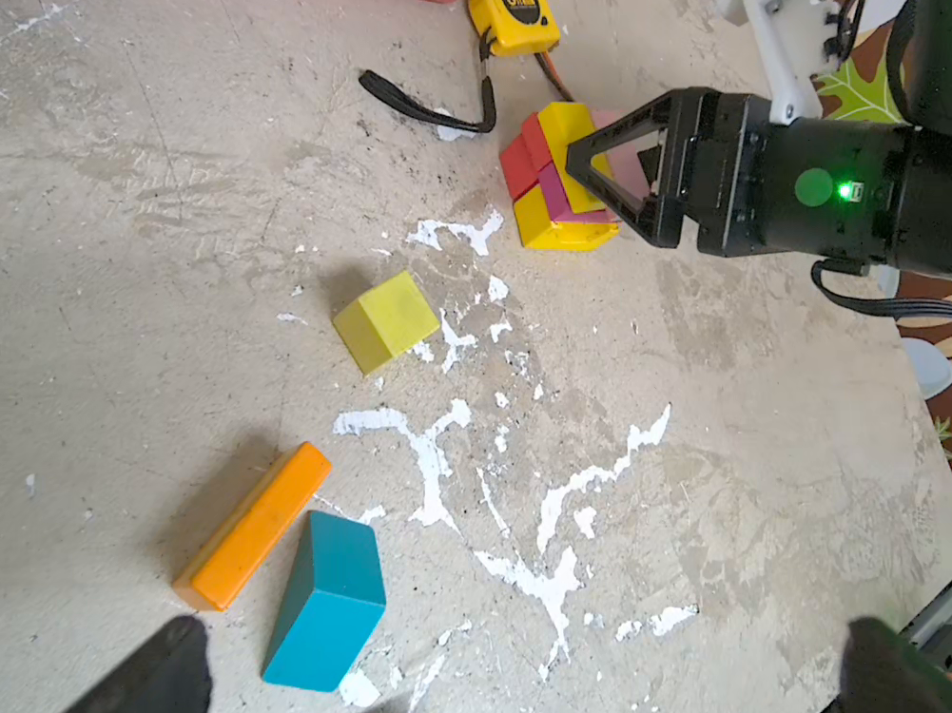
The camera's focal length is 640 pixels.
Q: Measuring each object's horizontal distance from the right edge of the image, which is closer, the tower or the teal block at 327,600?
a) the teal block b) the tower
A: b
Q: In 'from the camera, the orange bar is on the ___ of the tower', which option is incorrect, right or left?
a) right b) left
A: a
Q: If the orange bar were slid right in the camera's view with the gripper held still, would the two get closer?
a) no b) yes
A: b
Q: Suppose another picture is butted against this photo's left edge. Is the teal block at 327,600 nearer that shared border than the opposite edge?
a) no b) yes
A: b
Q: Is `depth(the teal block at 327,600) - depth(the tower)` positive or negative?
a) positive b) negative
A: b
Q: Suppose the image is mirrored top-to-bottom; is the orange bar then positioned lower in it than the tower?
a) yes b) no
A: b
